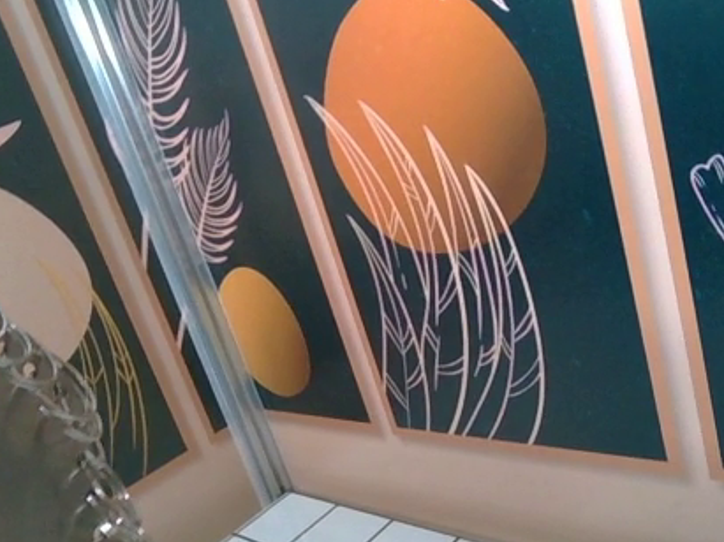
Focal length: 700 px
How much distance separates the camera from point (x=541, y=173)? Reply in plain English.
The depth of point (x=541, y=173) is 21.1 inches.
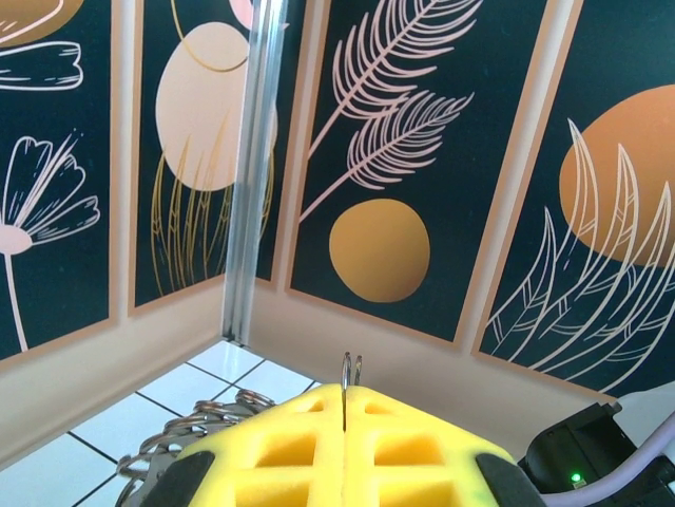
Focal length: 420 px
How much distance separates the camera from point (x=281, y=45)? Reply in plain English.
The depth of point (x=281, y=45) is 27.1 inches.
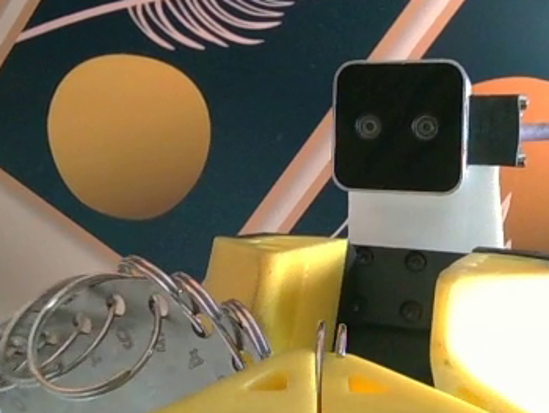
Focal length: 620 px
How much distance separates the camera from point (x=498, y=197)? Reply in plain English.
The depth of point (x=498, y=197) is 7.8 inches.
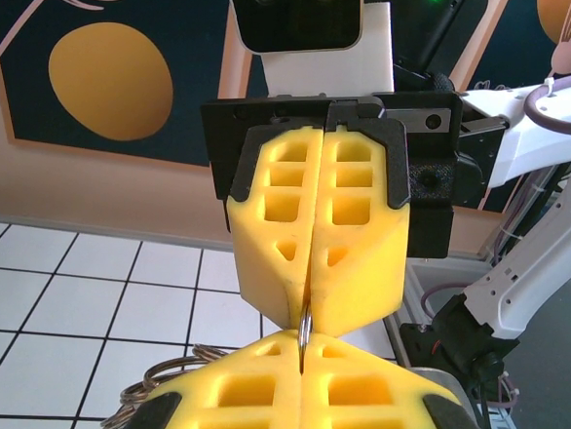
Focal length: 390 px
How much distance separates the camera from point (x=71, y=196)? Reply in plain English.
The depth of point (x=71, y=196) is 26.9 inches.
